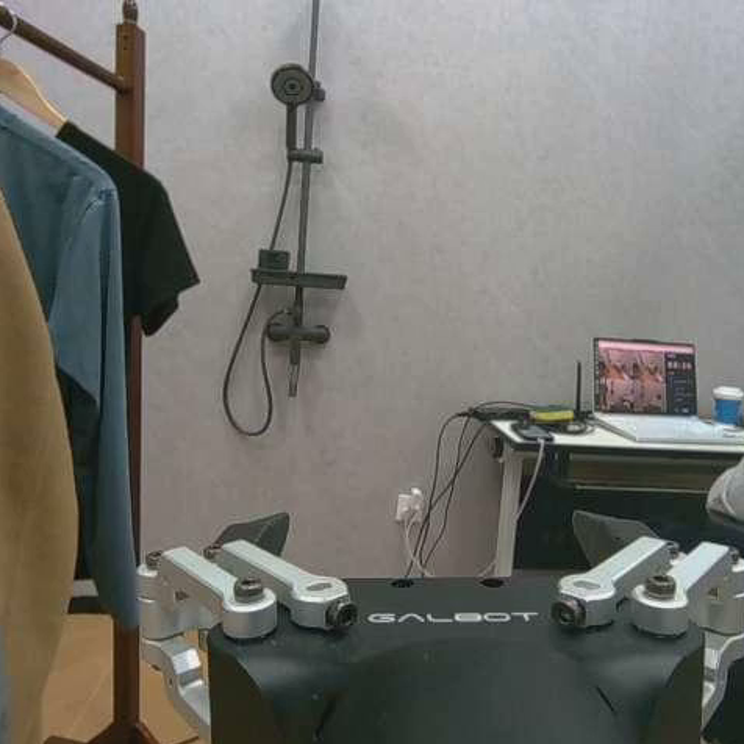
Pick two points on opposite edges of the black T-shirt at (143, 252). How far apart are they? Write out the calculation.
Real size ≈ 25.9 cm
Edge pixels: (107, 148), (167, 319)
Size in the image = √((167 − 107)² + (319 − 148)²) = 181 px
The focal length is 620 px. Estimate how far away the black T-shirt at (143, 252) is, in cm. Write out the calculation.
Depth = focal length × real size ÷ size in the image = 620 × 25.9 ÷ 181 = 88.7 cm
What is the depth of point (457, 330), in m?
2.01
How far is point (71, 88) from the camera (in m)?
1.79
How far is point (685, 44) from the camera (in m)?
1.97
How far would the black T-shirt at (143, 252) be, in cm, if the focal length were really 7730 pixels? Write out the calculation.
Depth = focal length × real size ÷ size in the image = 7730 × 25.9 ÷ 181 = 1106.1 cm
